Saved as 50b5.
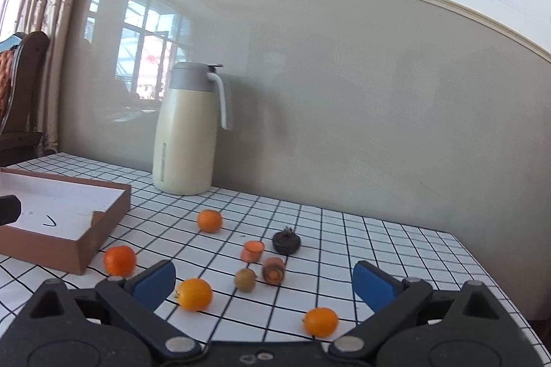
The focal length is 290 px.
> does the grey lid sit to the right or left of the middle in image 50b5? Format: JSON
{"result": "left"}
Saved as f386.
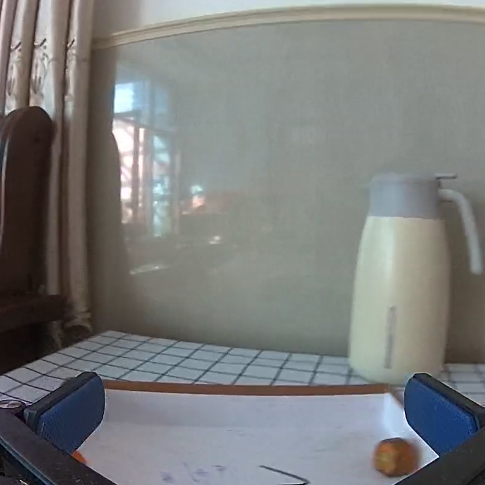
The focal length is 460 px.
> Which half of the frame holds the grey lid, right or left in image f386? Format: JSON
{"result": "right"}
